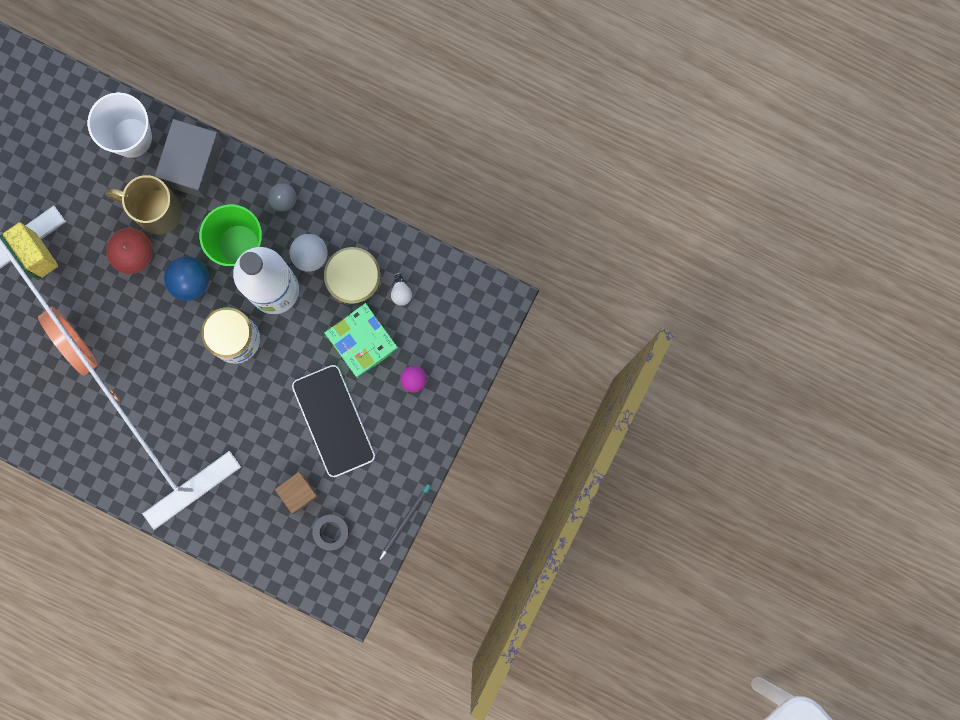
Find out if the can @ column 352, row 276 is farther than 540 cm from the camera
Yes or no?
No
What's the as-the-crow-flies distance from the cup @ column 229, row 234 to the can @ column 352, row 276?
20 cm
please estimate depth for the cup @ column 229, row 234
289 cm
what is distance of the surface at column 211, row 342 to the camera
277 cm
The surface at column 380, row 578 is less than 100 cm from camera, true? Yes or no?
No
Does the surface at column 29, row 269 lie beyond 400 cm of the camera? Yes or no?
No
